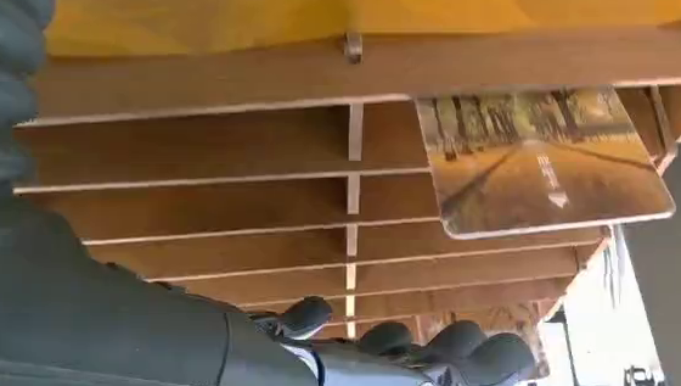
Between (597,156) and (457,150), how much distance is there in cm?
3.5

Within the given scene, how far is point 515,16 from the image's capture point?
0.472 ft

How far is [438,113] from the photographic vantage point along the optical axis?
0.453ft

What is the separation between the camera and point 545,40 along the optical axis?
144 mm

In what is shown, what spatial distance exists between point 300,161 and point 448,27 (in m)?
0.058

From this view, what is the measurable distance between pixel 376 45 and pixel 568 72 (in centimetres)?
5.3

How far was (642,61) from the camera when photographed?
0.140 meters

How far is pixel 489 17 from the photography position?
0.144 m

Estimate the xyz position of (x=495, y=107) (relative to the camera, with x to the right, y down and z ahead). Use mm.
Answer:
(42, -23, 138)

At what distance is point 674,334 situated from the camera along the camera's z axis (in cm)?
27.2

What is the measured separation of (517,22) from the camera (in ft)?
0.474

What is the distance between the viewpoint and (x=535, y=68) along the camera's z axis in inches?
5.50

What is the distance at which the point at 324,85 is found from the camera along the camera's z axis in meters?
0.140

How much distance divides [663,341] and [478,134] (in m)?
0.222

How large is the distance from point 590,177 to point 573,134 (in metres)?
0.014

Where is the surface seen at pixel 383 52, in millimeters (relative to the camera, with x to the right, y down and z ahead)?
(12, -38, 143)

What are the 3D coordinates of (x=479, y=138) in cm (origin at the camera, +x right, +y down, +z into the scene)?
(3.6, -1.4, 13.3)
